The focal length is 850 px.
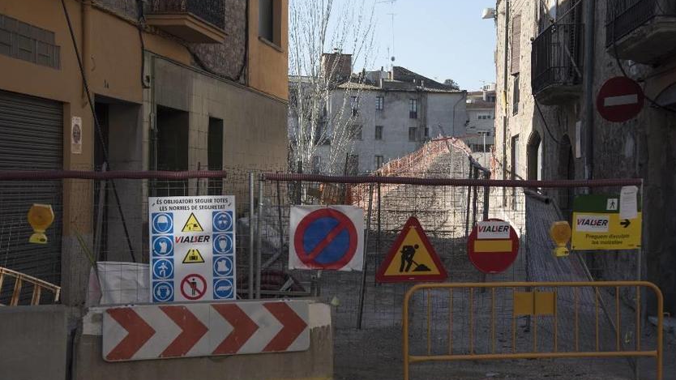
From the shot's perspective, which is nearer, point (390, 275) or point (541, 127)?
point (390, 275)

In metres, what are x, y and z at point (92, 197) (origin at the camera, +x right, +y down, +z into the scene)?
(-2.26, 0.07, 7.80)

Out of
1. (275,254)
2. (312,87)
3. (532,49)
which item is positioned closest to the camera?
(275,254)

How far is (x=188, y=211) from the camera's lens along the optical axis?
6.77 meters

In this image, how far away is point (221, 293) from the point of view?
6.88 metres

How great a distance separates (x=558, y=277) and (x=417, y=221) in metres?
1.52

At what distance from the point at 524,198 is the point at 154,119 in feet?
22.8

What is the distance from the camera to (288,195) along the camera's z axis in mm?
8300

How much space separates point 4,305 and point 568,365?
5.25 m

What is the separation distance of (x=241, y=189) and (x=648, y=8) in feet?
18.3

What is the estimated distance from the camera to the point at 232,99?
16917 mm

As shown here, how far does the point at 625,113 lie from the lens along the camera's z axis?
34.8ft

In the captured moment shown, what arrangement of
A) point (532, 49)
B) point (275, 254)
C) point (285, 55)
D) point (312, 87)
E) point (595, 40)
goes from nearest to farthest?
point (275, 254), point (595, 40), point (532, 49), point (285, 55), point (312, 87)

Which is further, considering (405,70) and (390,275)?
(405,70)

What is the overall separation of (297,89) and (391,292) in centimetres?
2807

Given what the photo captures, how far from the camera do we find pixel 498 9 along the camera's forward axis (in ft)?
88.6

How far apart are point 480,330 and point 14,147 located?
586cm

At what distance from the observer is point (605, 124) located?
43.7 feet

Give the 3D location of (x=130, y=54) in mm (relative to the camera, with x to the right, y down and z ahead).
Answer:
(-3100, -2019, 12626)

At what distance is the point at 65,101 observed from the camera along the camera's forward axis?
10918mm

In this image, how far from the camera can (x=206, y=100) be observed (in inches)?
612

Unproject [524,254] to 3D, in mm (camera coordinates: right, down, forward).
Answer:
(1851, 637, 8404)
